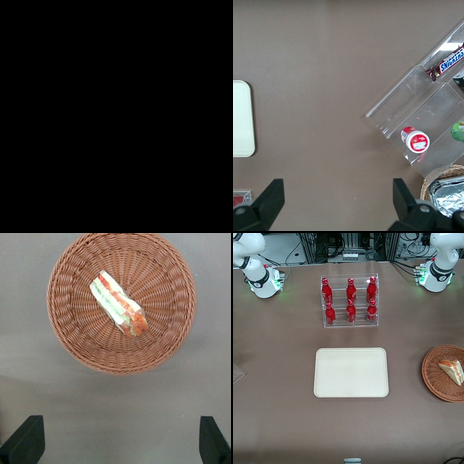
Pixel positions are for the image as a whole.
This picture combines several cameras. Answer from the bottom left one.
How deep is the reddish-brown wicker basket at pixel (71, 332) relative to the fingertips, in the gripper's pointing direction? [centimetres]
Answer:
39.6 cm
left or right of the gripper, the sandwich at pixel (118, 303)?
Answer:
left
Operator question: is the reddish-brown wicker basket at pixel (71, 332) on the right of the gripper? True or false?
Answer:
false
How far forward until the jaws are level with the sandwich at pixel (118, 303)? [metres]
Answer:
0.317 m
